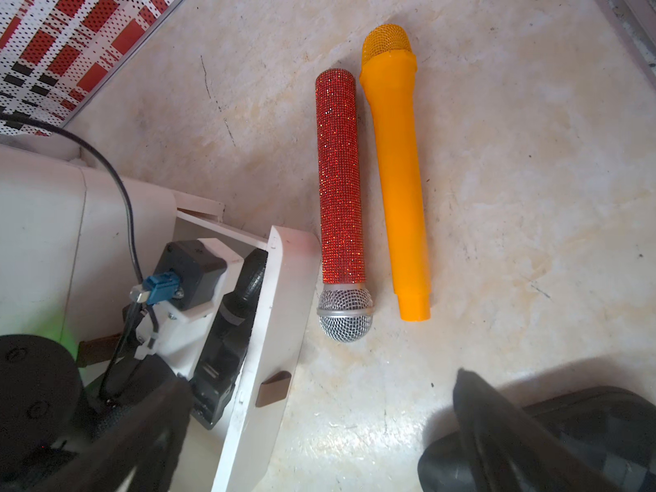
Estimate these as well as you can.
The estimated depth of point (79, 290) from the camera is 0.207m.
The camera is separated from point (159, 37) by 0.419m.
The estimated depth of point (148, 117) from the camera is 0.419m.
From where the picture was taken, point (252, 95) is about 0.340m away.
